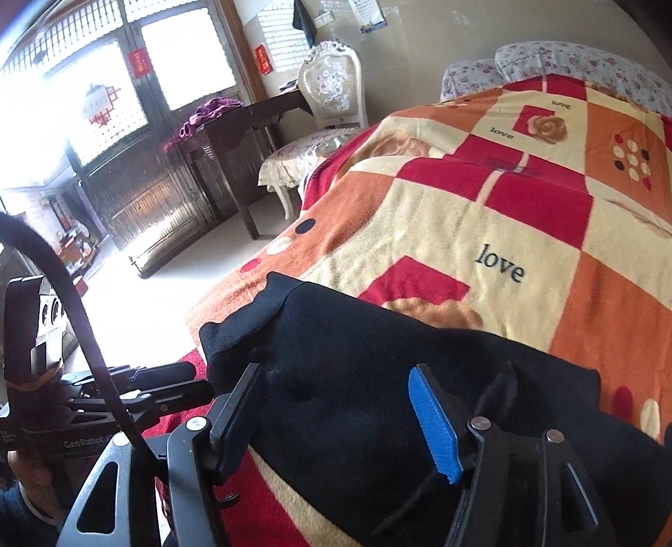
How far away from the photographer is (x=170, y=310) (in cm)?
141.9

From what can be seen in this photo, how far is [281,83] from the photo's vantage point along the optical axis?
1815 millimetres

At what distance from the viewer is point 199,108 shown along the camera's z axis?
1.379 metres

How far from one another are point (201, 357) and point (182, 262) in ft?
6.321

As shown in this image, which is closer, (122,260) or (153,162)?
(153,162)

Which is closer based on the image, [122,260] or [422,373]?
[422,373]

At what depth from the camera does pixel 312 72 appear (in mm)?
1279

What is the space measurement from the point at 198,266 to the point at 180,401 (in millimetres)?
1807

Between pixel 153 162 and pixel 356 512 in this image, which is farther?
pixel 153 162

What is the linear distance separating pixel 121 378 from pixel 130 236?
2221mm

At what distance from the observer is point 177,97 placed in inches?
61.75

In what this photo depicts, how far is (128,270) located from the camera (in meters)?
1.909

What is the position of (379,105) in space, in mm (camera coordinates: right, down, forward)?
(250, -974, 1344)

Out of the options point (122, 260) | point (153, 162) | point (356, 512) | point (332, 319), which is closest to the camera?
point (356, 512)

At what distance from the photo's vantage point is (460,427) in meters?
0.067

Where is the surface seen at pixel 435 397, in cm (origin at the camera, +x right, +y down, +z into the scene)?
(3.6, 4.3, 8.5)

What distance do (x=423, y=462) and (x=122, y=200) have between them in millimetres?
2380

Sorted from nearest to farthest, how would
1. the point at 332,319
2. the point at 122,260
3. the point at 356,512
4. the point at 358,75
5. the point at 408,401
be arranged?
the point at 356,512 → the point at 408,401 → the point at 332,319 → the point at 358,75 → the point at 122,260

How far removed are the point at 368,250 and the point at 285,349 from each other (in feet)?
0.531

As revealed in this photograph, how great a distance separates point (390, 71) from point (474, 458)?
1.617m

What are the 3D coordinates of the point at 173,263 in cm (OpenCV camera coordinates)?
(-128.7, -10.5, 189.6)

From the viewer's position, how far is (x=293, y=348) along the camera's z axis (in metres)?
0.198

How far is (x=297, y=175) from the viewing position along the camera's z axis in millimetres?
1247
